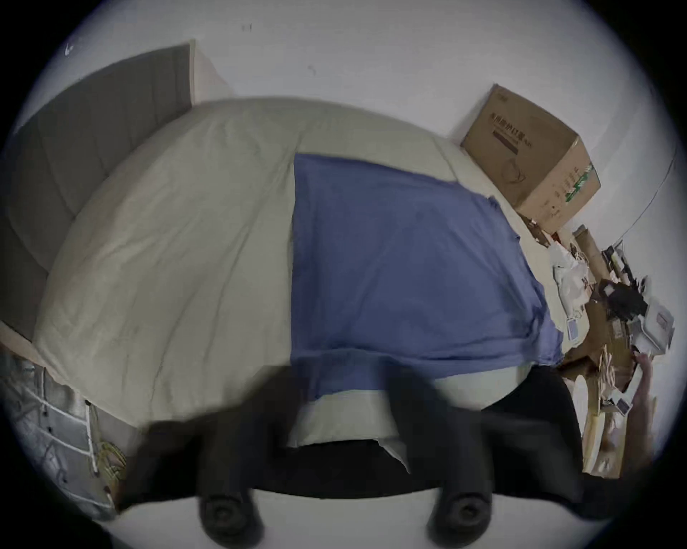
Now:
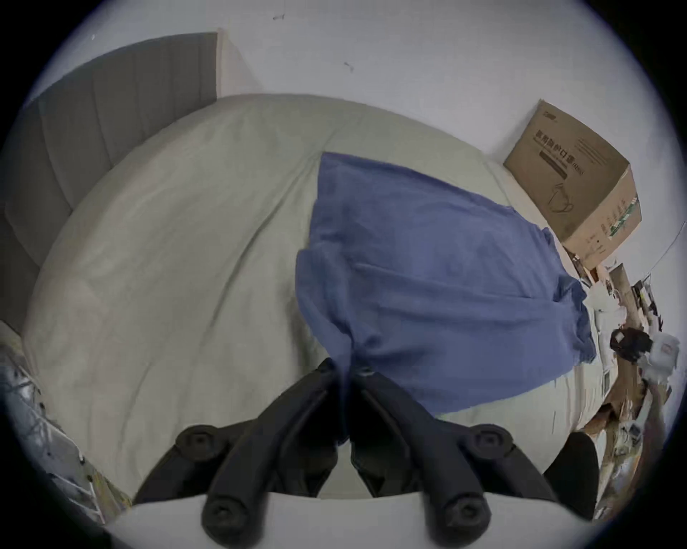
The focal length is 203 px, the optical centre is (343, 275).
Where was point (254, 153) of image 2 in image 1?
[242, 157]
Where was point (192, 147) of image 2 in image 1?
[185, 154]
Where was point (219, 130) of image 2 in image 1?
[205, 137]
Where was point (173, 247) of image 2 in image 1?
[193, 229]
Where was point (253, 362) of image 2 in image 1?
[266, 292]
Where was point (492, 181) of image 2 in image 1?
[444, 163]
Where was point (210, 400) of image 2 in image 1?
[238, 322]
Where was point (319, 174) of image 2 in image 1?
[295, 171]
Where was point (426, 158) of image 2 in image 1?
[382, 149]
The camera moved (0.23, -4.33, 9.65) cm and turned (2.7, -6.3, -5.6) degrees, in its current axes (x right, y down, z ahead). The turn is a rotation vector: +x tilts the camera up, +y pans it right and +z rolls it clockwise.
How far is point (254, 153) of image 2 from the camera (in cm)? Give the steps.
Match in image 1: (242, 157)
Lens distortion: too large to triangulate
Estimated depth ≈ 28.8 cm
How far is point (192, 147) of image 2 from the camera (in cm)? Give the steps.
Match in image 1: (185, 154)
Lens distortion: too large to triangulate
Estimated depth ≈ 28.5 cm
